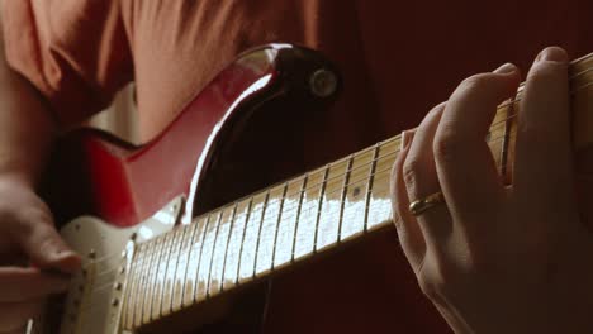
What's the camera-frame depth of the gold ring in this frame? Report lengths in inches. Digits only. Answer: 27
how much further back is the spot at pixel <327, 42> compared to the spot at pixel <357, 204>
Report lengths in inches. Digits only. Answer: 7
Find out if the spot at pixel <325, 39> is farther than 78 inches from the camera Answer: No.
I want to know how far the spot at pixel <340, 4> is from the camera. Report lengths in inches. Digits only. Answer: 36
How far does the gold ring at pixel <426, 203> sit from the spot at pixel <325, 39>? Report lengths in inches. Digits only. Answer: 10
